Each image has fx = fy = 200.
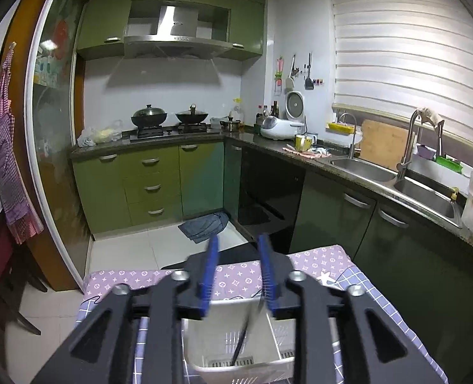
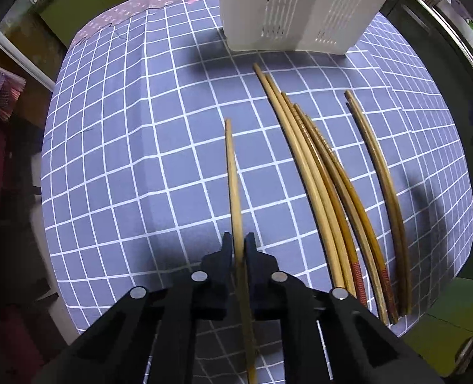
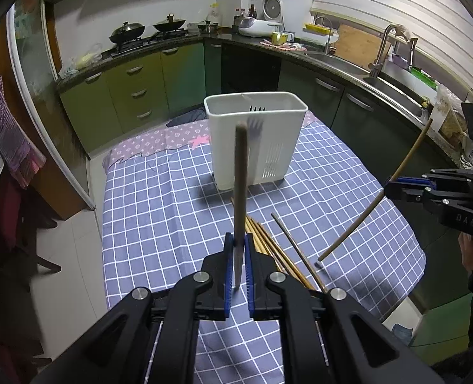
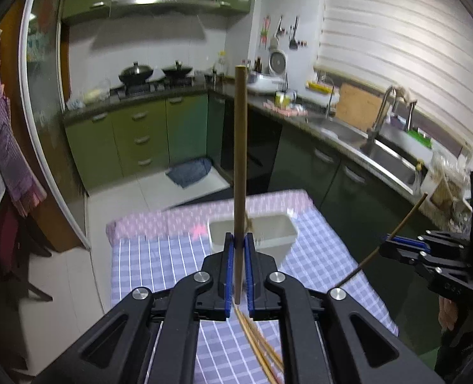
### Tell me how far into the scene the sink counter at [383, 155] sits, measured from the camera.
2.8 ft

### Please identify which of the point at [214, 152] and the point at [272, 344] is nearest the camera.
the point at [272, 344]

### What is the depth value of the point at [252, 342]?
0.9 ft

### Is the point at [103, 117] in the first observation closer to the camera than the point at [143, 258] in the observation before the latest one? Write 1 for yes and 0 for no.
0

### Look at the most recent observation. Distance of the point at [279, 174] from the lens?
4.0 ft

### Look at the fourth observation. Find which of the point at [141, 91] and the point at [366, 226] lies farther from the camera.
the point at [141, 91]

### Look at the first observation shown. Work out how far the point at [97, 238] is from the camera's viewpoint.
4.5 ft

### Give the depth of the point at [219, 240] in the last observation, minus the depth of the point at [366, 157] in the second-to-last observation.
-1.4 ft

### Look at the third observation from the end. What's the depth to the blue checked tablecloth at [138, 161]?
0.4 ft

